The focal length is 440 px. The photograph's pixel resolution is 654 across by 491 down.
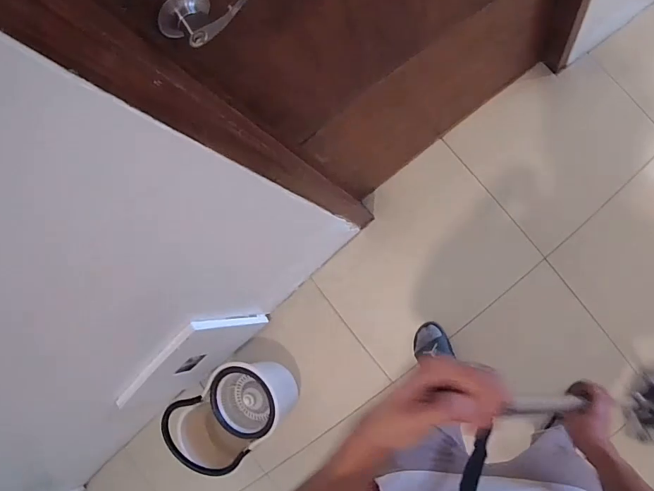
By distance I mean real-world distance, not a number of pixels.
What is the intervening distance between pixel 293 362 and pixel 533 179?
94.7 centimetres

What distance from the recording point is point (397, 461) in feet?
1.96

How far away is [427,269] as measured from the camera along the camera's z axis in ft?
4.08

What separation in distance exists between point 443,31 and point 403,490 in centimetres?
83.1

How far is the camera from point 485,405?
0.32 m

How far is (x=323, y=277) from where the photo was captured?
4.396 feet

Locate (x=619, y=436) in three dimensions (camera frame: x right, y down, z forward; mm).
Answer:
(851, 606, 1005)

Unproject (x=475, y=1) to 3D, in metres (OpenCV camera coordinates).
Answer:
(0.278, -0.498, 0.742)

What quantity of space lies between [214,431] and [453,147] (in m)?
1.24

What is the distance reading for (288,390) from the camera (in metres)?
1.28

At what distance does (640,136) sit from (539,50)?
1.410 ft

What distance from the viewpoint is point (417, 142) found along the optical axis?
1.24 meters

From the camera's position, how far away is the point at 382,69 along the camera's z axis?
0.80 metres

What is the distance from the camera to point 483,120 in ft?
4.02

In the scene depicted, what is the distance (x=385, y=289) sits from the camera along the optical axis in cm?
126.4

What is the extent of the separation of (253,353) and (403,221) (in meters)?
0.65

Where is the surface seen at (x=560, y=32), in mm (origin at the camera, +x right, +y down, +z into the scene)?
(681, -658, 1066)
